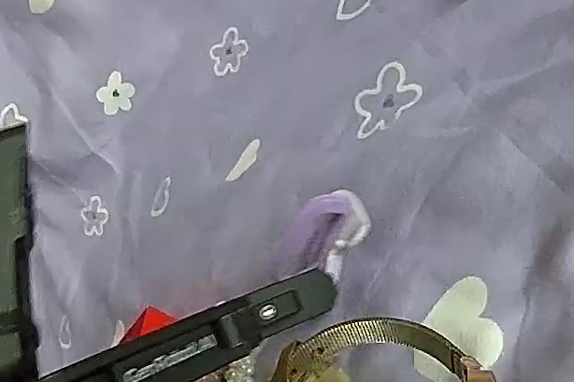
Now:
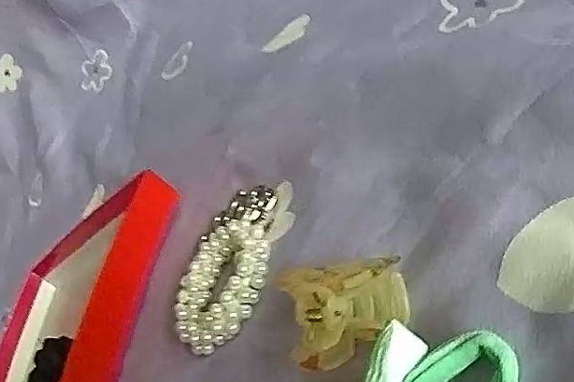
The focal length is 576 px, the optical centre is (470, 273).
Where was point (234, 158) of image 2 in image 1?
[217, 281]
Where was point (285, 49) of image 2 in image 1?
[244, 175]
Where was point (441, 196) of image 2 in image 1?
[368, 296]
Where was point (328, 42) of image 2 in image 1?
[275, 161]
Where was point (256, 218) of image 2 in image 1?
hidden
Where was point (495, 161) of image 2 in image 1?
[404, 256]
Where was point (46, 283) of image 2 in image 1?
out of view
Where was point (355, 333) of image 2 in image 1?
out of view
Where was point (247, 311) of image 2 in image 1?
out of view
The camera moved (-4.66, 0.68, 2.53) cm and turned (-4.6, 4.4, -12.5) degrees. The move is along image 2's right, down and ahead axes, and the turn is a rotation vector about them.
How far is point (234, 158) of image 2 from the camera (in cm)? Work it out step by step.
In image 1: (217, 281)
Lens distortion: too large to triangulate
Depth by eye: about 29.3 cm
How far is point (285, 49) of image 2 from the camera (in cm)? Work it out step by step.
In image 1: (244, 175)
Lens distortion: too large to triangulate
Depth by eye: about 31.8 cm
